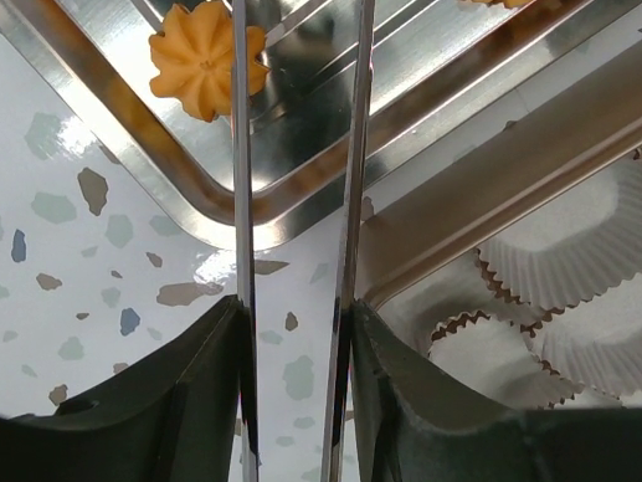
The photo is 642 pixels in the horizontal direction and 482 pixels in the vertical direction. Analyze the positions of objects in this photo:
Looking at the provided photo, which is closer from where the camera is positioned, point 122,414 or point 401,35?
point 122,414

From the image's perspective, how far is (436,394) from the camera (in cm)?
7.8

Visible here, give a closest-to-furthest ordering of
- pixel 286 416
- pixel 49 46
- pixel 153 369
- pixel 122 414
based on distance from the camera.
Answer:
pixel 122 414, pixel 153 369, pixel 49 46, pixel 286 416

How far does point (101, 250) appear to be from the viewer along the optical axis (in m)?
0.213

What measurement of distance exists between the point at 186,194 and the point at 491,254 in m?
0.122

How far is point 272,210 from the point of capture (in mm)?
197

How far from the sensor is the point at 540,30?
0.555 ft

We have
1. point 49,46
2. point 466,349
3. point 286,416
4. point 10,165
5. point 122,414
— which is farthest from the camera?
point 286,416

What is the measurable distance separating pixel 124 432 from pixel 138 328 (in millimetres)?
188

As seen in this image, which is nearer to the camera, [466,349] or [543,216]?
[543,216]

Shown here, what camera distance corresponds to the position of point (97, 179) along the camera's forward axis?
0.199 metres

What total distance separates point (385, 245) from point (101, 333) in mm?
145

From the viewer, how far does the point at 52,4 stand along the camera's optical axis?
0.169 meters

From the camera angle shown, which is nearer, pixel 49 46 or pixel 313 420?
pixel 49 46

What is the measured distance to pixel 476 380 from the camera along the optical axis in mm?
236

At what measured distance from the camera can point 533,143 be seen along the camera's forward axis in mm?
170

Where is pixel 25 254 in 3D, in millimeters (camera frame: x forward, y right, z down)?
(213, -131, 6)

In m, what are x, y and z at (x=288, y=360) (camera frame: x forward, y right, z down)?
(0.239, -0.016, 0.058)

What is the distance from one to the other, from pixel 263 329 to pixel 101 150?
0.349 feet

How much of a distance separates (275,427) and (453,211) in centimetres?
15.7

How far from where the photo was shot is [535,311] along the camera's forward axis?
0.633ft

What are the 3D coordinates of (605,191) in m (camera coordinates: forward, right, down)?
(0.192, 0.114, -0.020)

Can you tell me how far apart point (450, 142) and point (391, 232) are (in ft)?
0.149
